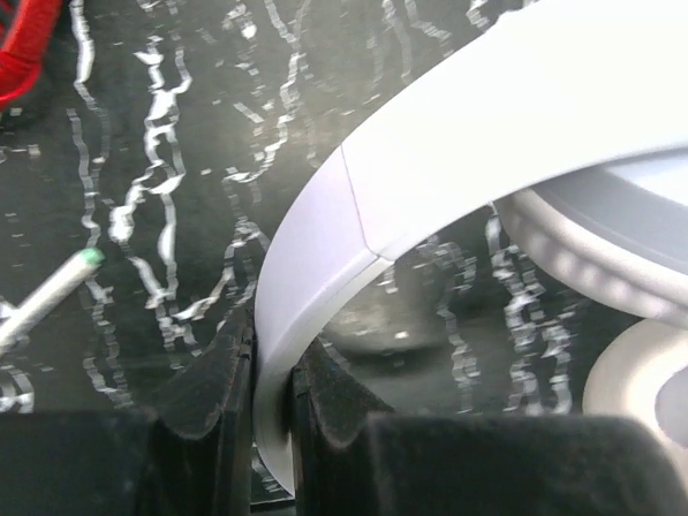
What distance is pixel (511, 135) from the camera at, in cm? Reply in plain English.
Estimated at 7.9 cm.
Please compare pixel (286, 191) and pixel (575, 85) and say which is nearer to the camera. Reply in plain English.
Pixel (575, 85), I think.
What's the z-distance of pixel (603, 148) from the camera, in cm? Reply in plain English.
Roughly 7.4 cm.
Please tell me the depth of pixel (304, 258) as seen from the camera. Measure in cm. Reply in plain English.
Approximately 9.7 cm.
